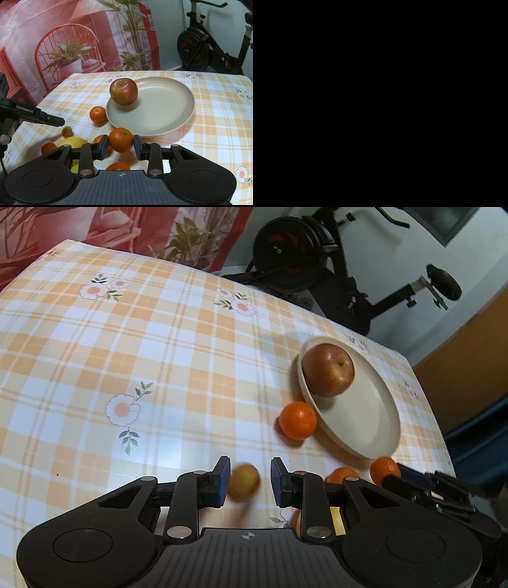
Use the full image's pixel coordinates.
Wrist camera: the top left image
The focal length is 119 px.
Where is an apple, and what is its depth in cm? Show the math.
Location: (123, 92)
Edge pixels: (109, 92), (138, 92)
Size in the image = 138 - 109 = 29 px
Actual size ≈ 6.4 cm
Distance from the camera = focal length × actual size / size in the image = 119 × 6.4 / 29 = 26.3 cm
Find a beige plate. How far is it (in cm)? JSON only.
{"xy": [158, 113], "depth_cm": 24.1}
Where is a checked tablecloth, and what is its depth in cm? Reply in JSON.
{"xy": [213, 126], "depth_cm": 17.7}
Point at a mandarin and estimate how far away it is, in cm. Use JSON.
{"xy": [121, 139], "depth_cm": 13.2}
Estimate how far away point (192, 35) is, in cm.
83.3
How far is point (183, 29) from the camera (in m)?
1.090
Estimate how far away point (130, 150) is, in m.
0.199
